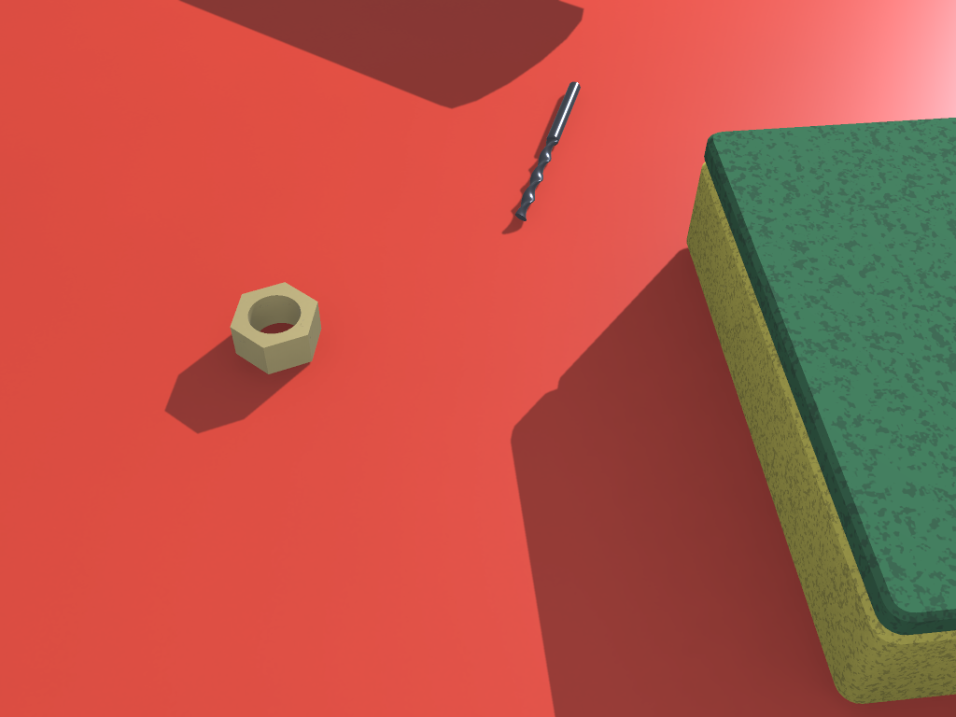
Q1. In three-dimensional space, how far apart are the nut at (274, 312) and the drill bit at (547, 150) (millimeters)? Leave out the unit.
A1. 82

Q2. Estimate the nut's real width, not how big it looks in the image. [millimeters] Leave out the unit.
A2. 18

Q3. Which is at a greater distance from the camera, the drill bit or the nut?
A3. drill bit

